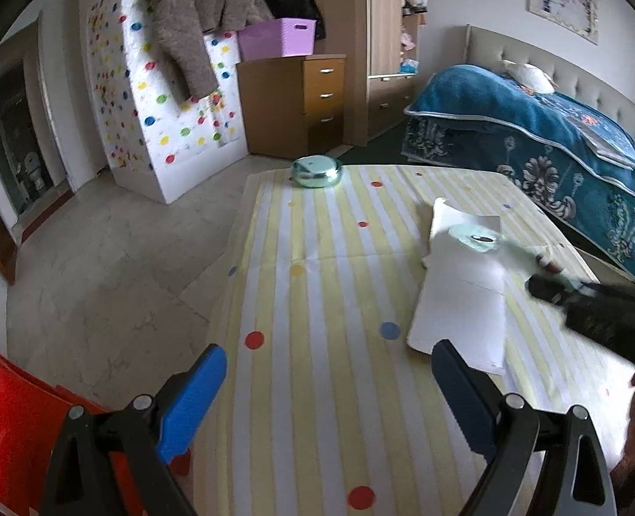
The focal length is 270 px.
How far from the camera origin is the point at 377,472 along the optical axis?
113 mm

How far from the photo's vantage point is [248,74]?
1165 mm

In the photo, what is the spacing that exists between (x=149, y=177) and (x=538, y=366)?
149.7 centimetres

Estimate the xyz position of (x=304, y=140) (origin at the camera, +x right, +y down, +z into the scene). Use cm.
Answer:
(-6.8, -60.1, 128.3)

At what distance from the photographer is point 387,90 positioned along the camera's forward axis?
1.50 metres

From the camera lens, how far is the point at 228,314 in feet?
0.68

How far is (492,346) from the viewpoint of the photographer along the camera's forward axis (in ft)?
0.54

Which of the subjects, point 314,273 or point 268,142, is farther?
point 268,142

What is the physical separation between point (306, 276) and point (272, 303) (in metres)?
0.04

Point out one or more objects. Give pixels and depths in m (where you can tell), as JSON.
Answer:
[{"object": "white paper sheet", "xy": [460, 303], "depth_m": 0.196}, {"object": "red bag", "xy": [11, 417]}, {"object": "round metal tin", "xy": [316, 172], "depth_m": 0.327}, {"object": "blue cover", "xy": [547, 133]}, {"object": "striped tablecloth", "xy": [320, 251], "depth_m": 0.250}]

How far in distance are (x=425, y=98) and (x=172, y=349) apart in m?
0.86

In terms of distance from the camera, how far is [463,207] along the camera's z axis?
305mm

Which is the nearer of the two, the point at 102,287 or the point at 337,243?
the point at 337,243

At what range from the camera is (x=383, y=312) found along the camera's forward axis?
19.6cm

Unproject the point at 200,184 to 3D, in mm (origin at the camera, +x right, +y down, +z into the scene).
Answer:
(-623, -396, 1310)

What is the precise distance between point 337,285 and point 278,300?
49 millimetres

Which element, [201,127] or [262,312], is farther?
[201,127]

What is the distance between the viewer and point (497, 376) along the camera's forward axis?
0.15 m
